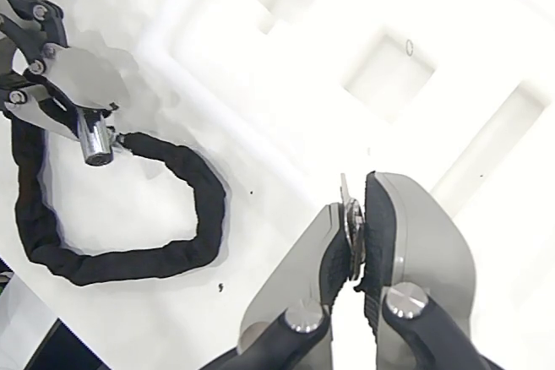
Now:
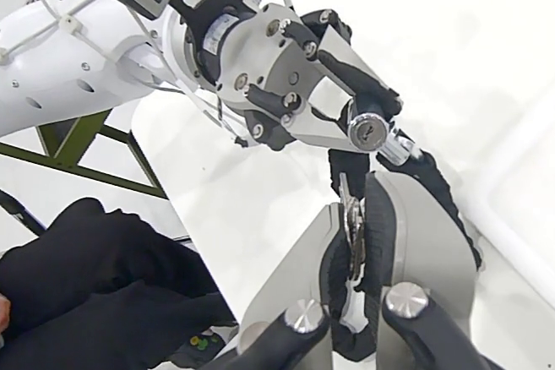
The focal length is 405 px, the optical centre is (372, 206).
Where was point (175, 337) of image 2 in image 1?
out of view
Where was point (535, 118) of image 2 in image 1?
out of view
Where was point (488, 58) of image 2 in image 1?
out of view
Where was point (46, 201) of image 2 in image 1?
out of view
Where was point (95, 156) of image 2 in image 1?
out of view
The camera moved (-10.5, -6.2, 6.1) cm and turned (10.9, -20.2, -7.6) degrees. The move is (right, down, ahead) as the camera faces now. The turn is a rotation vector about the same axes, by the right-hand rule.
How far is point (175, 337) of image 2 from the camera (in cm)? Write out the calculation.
Match in image 1: out of view, so can't triangulate
Estimated depth ≈ 75.5 cm
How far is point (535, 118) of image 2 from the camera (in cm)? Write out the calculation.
Match in image 1: out of view, so can't triangulate
Estimated depth ≈ 27.0 cm
